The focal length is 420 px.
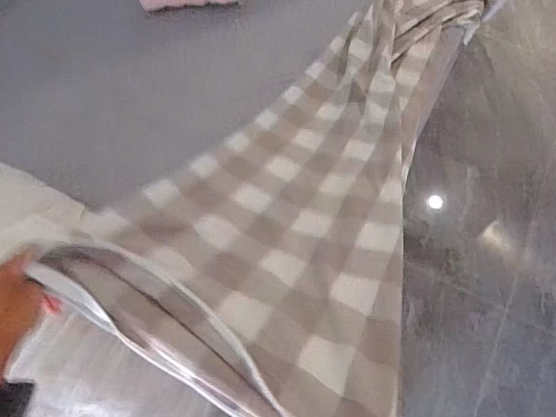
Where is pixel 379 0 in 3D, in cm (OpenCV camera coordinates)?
(27.9, -56.6, 114.3)

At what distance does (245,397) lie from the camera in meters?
0.43

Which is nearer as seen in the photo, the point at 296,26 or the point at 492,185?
the point at 296,26

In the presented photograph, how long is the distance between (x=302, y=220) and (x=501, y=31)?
71.21 inches

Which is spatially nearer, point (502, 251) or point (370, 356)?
point (370, 356)

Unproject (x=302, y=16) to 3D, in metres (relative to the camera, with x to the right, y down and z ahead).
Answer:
(0.071, -0.529, 1.173)

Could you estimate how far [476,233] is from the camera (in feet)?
5.07

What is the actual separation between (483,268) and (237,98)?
1.06 meters

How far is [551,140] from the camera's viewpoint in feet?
5.70

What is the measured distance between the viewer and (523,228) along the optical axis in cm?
157.8

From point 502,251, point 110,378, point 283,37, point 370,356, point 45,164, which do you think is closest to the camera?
point 370,356

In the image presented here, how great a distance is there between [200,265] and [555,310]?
1.41 m

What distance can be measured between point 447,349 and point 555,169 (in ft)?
2.88

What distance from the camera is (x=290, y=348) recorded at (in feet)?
1.59

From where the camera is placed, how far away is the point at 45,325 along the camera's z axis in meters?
0.62

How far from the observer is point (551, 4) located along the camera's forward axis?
6.362 ft

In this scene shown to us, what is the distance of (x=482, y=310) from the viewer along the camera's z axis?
4.692ft

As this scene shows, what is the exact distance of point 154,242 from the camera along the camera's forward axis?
57.8 cm

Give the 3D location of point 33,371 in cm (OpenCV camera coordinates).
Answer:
(-32.6, 21.9, 58.6)

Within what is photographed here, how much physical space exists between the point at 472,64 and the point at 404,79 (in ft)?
3.26

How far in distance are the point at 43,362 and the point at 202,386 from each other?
0.921 ft

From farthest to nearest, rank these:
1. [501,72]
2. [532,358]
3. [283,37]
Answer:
[501,72]
[532,358]
[283,37]
